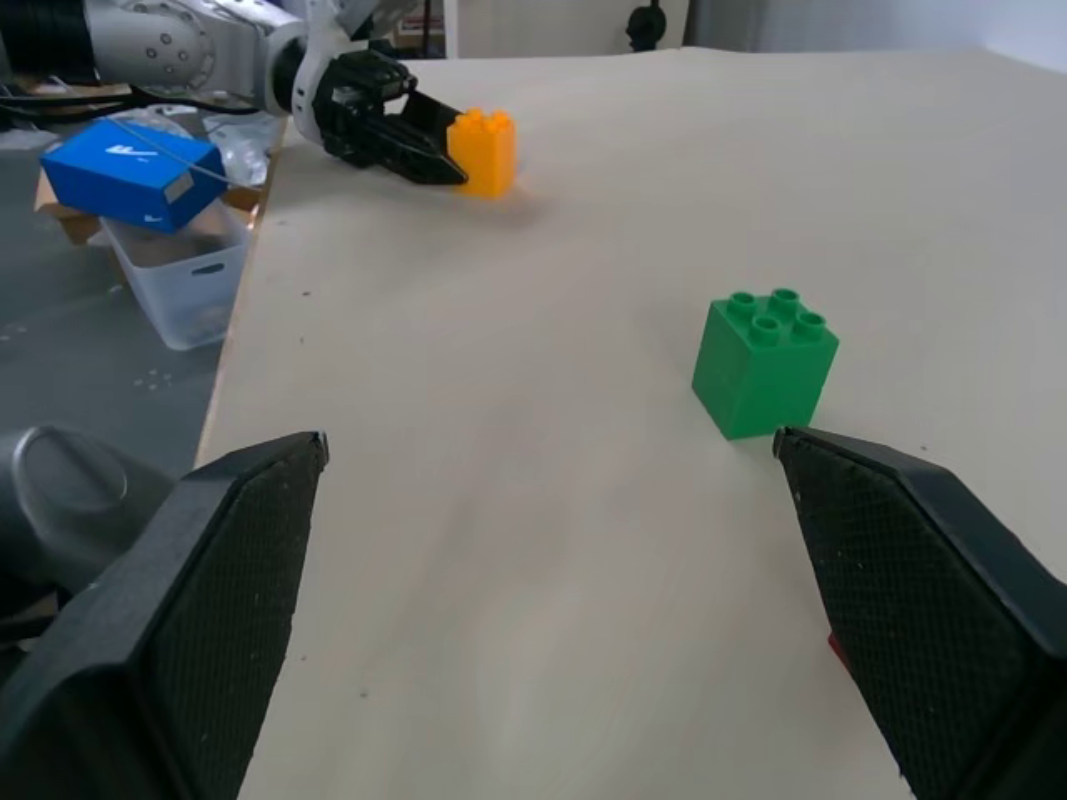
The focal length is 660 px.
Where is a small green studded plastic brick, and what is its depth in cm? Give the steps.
Pixel: (764, 359)
Edges: (701, 350), (824, 379)
Span in the image = √((824 − 701)² + (379 − 350)²) = 126 px
Physical span ≈ 4.0 cm
Distance from the camera = focal length × physical span ÷ span in the image = 660 × 4.0 ÷ 126 = 21.0 cm
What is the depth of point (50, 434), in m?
0.366
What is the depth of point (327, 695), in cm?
14.6
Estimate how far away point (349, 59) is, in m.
0.374
